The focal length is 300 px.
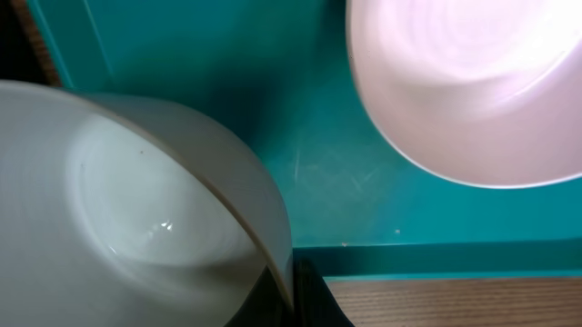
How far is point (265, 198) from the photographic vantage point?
0.09 m

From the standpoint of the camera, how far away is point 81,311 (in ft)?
0.40

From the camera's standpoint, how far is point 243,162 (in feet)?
0.31

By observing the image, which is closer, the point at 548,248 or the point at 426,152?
the point at 426,152

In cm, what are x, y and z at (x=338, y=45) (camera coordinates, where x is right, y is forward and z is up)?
(2.2, 13.6, 5.5)

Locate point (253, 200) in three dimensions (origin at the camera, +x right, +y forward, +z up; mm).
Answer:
(-11, 81, -10)

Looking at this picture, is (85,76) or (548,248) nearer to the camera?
(85,76)

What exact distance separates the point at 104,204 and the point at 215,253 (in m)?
0.05

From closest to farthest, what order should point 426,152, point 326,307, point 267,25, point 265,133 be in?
point 326,307 < point 426,152 < point 267,25 < point 265,133

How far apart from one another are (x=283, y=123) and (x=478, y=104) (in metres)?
0.09

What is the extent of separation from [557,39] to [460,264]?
0.404 feet

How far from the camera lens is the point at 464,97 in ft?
0.43

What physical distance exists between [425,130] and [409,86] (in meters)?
0.02

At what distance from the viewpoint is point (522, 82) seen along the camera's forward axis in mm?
128

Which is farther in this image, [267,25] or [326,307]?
[267,25]

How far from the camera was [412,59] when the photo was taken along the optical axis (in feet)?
0.42

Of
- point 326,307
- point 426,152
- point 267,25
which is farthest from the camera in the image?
point 267,25

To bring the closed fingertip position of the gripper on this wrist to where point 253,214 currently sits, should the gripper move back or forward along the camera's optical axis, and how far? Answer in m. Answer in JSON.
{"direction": "back", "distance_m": 0.021}

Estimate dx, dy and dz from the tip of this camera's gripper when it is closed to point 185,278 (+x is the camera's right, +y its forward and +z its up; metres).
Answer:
(-0.047, 0.037, -0.018)

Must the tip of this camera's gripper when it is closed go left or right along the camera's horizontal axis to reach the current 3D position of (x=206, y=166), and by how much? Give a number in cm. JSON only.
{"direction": "left", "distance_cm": 2.0}

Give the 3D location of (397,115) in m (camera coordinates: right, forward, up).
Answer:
(0.041, 0.114, 0.019)

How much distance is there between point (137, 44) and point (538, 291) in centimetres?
28.4

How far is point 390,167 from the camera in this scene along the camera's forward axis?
0.16 meters

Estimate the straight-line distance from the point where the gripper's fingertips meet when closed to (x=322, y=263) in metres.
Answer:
0.10

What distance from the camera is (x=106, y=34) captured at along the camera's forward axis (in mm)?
142

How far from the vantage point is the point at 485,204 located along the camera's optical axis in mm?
166

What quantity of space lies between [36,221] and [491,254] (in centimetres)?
22.9
